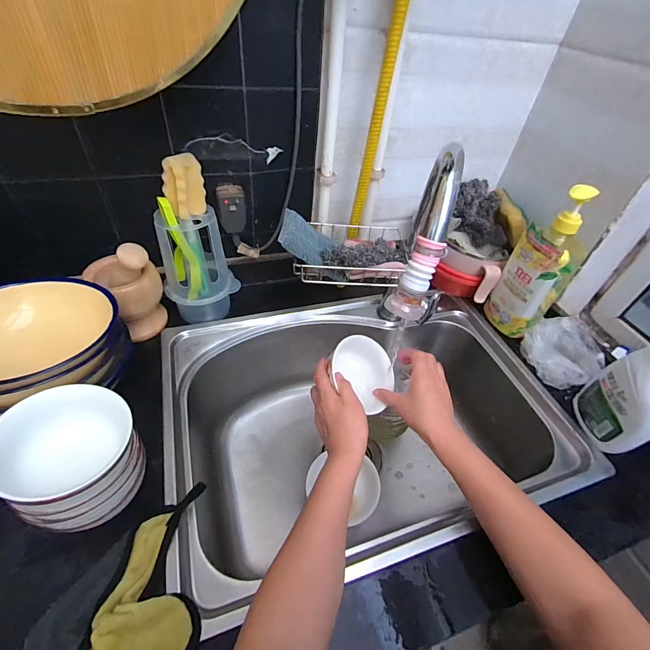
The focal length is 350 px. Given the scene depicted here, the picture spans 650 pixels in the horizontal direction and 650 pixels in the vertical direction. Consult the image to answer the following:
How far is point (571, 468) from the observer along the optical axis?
0.494 m

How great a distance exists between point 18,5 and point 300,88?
0.313 metres

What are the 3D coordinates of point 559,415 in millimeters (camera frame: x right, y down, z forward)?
(361, 141, 540)

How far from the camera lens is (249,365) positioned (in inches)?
27.71

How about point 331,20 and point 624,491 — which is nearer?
point 331,20

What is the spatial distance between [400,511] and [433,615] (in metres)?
0.277

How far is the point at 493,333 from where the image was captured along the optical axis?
657 millimetres

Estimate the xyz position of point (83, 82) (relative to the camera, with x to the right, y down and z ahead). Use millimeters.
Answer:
(-229, -230, 337)

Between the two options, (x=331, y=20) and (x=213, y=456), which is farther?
(x=213, y=456)

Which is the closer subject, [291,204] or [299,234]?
[299,234]

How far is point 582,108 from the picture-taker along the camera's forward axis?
1.841ft

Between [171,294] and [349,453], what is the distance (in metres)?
0.380

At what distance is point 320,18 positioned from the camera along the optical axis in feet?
1.491

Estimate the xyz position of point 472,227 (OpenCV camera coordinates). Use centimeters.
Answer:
(29.5, -19.4, 69.9)

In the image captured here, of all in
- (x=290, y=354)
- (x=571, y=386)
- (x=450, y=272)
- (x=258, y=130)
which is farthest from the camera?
(x=290, y=354)

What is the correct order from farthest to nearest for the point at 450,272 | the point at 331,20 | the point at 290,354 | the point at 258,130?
the point at 290,354 > the point at 450,272 > the point at 258,130 > the point at 331,20

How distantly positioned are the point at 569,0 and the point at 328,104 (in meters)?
0.408

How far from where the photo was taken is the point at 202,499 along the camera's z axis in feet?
1.791

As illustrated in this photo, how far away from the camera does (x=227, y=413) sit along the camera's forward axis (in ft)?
2.173

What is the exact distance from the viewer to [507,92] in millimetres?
607

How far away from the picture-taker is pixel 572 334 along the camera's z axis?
608mm

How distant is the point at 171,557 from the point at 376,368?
0.349 metres

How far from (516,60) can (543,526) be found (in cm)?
67.4
